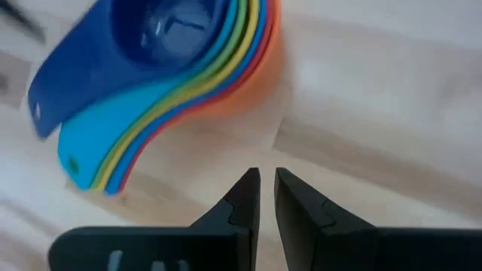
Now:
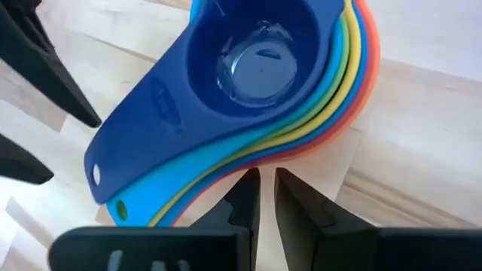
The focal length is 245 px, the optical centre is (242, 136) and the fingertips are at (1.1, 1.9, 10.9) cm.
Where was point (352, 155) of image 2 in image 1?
[285, 107]
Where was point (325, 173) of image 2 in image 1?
[261, 125]
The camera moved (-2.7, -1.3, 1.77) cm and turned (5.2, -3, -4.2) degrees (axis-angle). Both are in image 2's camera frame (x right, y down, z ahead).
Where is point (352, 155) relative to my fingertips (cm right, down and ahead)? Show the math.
Same point in image 1: (285, 107)
Lens distortion: small
Corrected for the turn = (285, 107) rotated by (-5.2, 3, 4.2) degrees = (299, 133)
Shift in x = 299 - 352 = -53 px
Pixels from centre = 299 - 242 = 57 px
Depth = (focal length · move right - pixels from centre · move ahead) / shift = (245 · (-2.7) - 57 · 1.77) / (-53) = (-661.5 - 100.89) / (-53) = -762.39 / (-53) = 14.4 cm
Right of the camera = (x - centre x) · depth / focal length = (352 - 242) · 14.4 / 245 = 6.5 cm
Down from the camera = (y - centre y) · depth / focal length = (155 - 136) · 14.4 / 245 = 1.1 cm
Offset = (right, down, depth) - fingertips = (6.5, 1.1, 14.4) - (1.1, 1.9, 10.9) = (5.4, -0.8, 3.5) cm
Is that point where the fingertips would close? no
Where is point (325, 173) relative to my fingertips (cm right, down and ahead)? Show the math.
Same point in image 1: (261, 125)
Lens distortion: small
Corrected for the turn = (261, 125) rotated by (-5.2, 3, 4.2) degrees = (274, 149)
Shift in x = 274 - 325 = -51 px
Pixels from centre = 274 - 242 = 32 px
Depth = (focal length · move right - pixels from centre · move ahead) / shift = (245 · (-2.7) - 32 · 1.77) / (-51) = (-661.5 - 56.64) / (-51) = -718.14 / (-51) = 14.1 cm
Right of the camera = (x - centre x) · depth / focal length = (325 - 242) · 14.1 / 245 = 4.8 cm
Down from the camera = (y - centre y) · depth / focal length = (173 - 136) · 14.1 / 245 = 2.1 cm
Offset = (right, down, depth) - fingertips = (4.8, 2.1, 14.1) - (1.1, 1.9, 10.9) = (3.7, 0.2, 3.2) cm
Is that point where the fingertips would close? no
